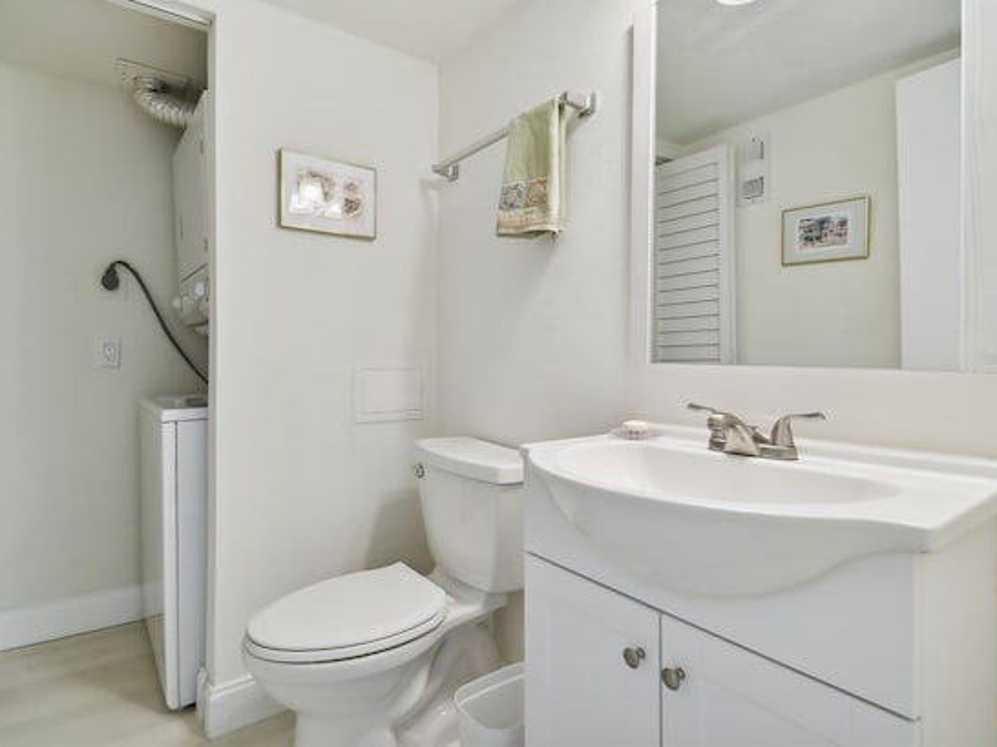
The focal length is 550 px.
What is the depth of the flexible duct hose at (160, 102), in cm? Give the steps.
Opposite edges: (133, 83), (191, 118)
Real span ~ 26.1 cm
Span in pixels = sqrt((191 - 133)**2 + (118 - 83)**2) = 68 px
Distance from the camera = focal length * real span / span in pixels = 550 * 26.1 / 68 = 211.1 cm
